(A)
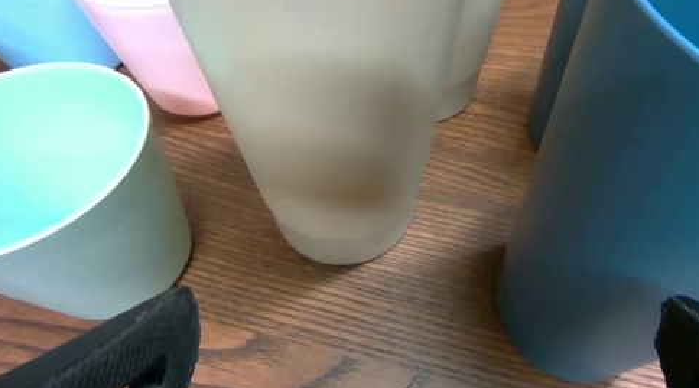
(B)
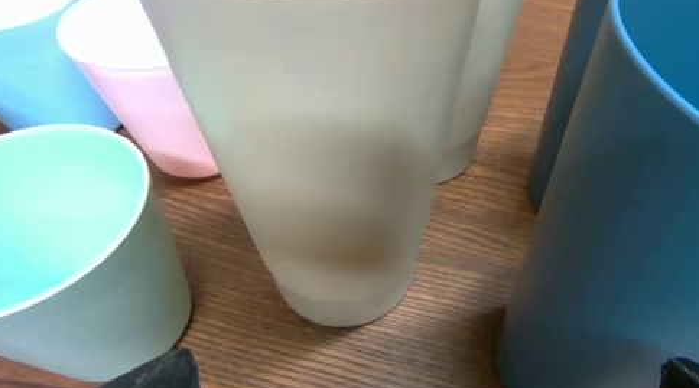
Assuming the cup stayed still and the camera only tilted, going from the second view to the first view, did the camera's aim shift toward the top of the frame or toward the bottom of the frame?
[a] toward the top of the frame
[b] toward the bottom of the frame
[b] toward the bottom of the frame
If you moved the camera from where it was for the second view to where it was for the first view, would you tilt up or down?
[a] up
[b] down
[b] down
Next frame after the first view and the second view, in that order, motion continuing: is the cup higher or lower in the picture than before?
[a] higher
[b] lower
[b] lower
